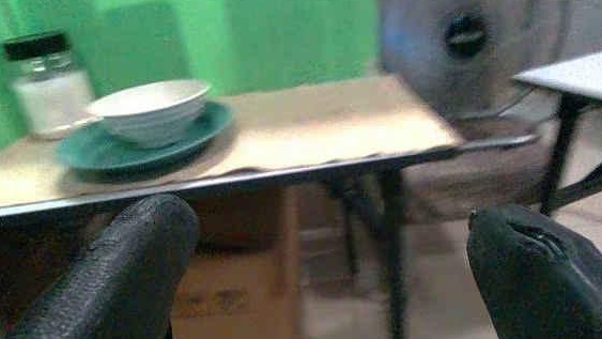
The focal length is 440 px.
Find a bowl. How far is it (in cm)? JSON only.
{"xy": [148, 116], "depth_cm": 49.5}
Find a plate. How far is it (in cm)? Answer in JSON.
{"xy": [91, 149], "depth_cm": 54.8}
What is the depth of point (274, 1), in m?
0.673
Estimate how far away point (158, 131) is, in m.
0.520
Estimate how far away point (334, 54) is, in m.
0.716
